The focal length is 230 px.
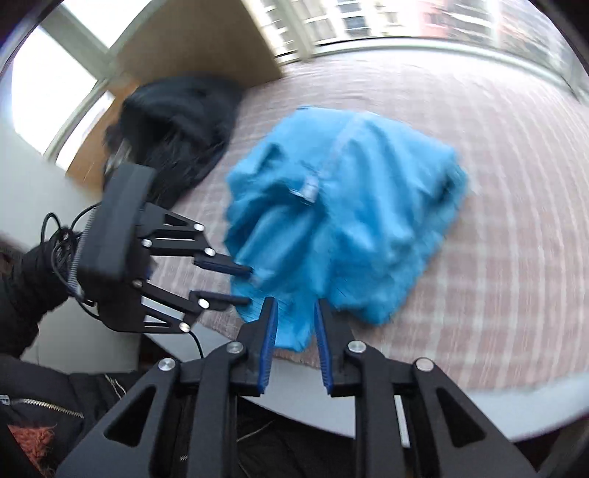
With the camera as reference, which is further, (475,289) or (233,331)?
(233,331)

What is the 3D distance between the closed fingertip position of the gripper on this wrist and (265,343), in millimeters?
49

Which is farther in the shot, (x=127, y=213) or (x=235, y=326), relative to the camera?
(x=235, y=326)

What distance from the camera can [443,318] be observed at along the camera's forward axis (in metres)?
0.195

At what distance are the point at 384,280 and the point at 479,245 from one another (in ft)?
0.440

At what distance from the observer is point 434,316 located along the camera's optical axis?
20.0 centimetres

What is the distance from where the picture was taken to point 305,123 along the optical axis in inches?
10.16

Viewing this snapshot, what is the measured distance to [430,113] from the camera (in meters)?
0.288

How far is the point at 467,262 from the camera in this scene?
7.95 inches

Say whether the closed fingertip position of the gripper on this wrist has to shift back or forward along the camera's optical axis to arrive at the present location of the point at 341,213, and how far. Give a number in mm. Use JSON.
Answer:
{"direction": "forward", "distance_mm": 74}

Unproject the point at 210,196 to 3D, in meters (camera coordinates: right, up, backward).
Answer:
(-0.156, 0.092, -0.404)

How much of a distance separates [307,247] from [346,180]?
76mm

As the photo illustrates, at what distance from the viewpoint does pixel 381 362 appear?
6.5 centimetres

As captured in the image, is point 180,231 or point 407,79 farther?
point 407,79

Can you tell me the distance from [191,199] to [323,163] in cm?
31.4

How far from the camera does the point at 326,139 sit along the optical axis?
9.20 inches

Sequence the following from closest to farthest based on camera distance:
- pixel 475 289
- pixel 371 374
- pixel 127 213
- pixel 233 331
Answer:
pixel 371 374, pixel 127 213, pixel 475 289, pixel 233 331

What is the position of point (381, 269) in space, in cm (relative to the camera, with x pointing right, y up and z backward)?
(8.0, -2.2, -19.4)

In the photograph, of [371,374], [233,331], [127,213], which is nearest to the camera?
[371,374]

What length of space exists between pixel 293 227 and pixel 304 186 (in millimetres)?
41

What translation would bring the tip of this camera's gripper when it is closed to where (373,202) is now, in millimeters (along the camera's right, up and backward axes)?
(72, 77, -69)

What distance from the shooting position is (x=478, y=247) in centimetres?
20.1

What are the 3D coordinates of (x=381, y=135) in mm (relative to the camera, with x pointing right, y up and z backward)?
(95, 119, -213)

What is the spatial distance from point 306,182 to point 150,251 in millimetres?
160

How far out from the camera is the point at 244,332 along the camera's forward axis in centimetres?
8.9

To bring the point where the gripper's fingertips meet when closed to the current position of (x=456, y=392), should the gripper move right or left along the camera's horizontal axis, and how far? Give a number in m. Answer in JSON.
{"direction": "right", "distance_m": 0.050}

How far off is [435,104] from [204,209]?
1.536 feet
